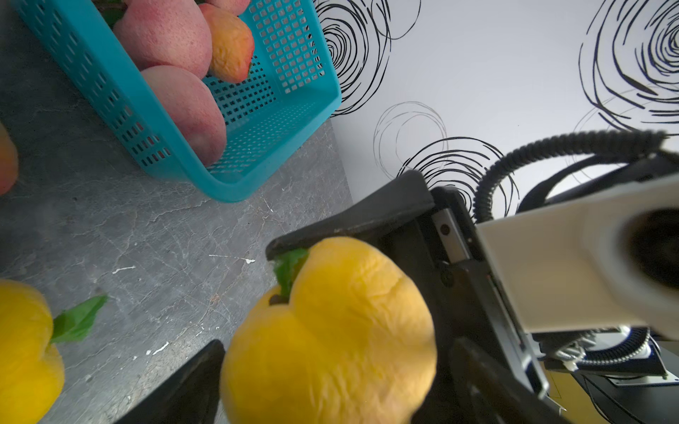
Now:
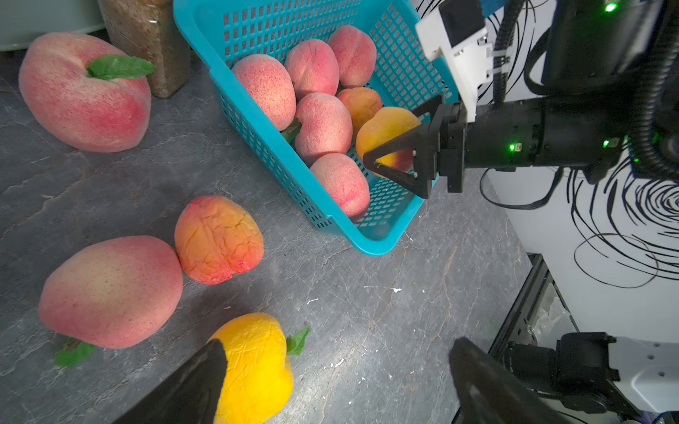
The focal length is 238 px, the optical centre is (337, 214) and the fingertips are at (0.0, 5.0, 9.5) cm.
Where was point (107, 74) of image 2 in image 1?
out of view
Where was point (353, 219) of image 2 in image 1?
[199, 155]
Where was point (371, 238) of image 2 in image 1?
[222, 180]
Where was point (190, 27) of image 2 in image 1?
out of view
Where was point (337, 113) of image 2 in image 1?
[190, 16]
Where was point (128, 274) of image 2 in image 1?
out of view
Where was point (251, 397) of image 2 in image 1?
out of view
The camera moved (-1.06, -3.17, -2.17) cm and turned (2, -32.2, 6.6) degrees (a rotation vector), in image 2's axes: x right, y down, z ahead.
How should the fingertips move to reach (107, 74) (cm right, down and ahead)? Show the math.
Same point in image 1: out of view, so can't triangulate
Depth: about 18.1 cm
Right of the camera: about -17.5 cm
Down from the camera: about -10.0 cm
From the fingertips = (right, down, depth) - fingertips = (-17.5, -10.0, 18.1) - (0.0, 5.0, 9.5) = (-17.5, -15.0, 8.6) cm
Is that point where the fingertips would close? no
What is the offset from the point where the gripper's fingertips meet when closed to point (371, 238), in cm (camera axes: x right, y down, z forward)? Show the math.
Same point in image 1: (222, 180)
Lens distortion: small, but non-square pixels can throw off triangulation
Depth: about 23.3 cm
Right of the camera: about 3.4 cm
Down from the camera: about 2.2 cm
From the fingertips = (right, down, depth) - fingertips = (3.4, 2.2, 23.3) - (0.0, 5.0, 9.5) = (3.4, -2.8, 13.8) cm
Is that point where the fingertips would close? no
